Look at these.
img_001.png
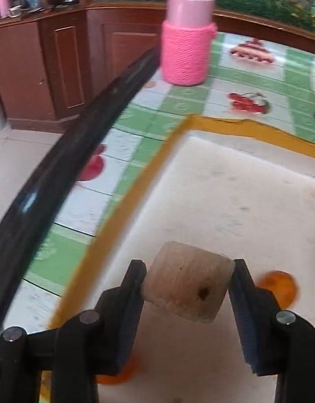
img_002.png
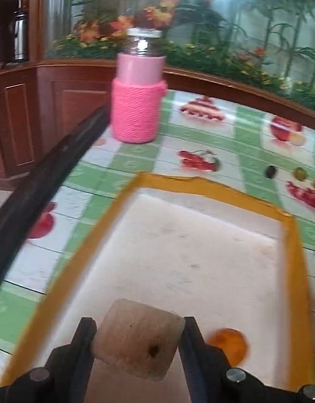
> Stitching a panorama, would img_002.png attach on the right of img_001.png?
yes
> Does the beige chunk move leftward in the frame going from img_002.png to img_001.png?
no
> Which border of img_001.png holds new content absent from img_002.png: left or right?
left
